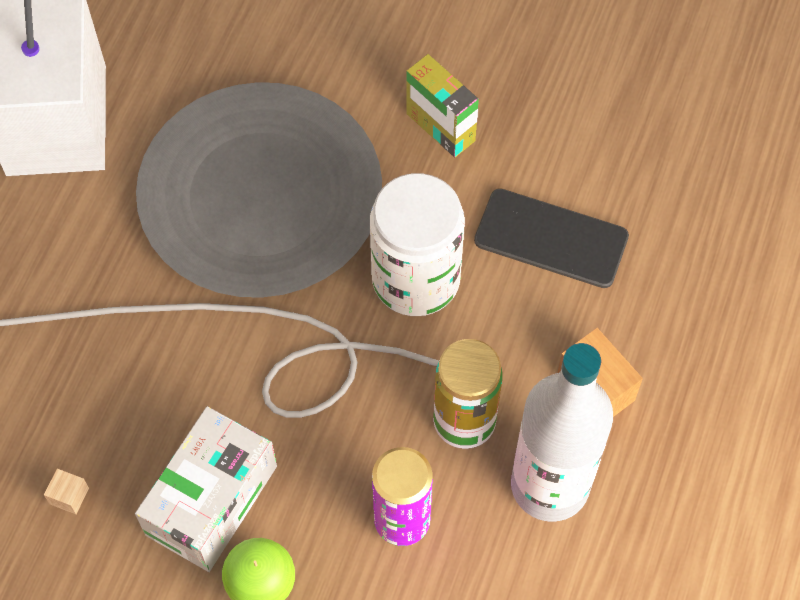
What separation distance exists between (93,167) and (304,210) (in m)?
0.227

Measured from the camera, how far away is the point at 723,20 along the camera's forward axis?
177.6cm

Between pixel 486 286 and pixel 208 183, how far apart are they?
1.021 ft

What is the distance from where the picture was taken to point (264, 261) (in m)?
1.642

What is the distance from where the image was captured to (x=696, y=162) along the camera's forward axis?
169.9cm

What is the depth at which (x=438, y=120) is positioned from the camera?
1.669 m

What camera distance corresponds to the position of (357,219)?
65.09 inches

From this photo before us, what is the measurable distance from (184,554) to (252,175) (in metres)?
0.415

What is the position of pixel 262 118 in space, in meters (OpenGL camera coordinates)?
(-0.146, 0.193, -1.712)

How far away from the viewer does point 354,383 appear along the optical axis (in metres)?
1.591

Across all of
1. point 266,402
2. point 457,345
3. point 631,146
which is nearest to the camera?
point 457,345

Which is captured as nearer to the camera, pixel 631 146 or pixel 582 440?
pixel 582 440

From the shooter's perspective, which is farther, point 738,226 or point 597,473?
point 738,226

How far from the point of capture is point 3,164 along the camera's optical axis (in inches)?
65.69

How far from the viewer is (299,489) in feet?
5.067

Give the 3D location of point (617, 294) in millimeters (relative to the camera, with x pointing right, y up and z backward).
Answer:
(221, 6, -1633)

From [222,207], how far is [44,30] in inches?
9.90
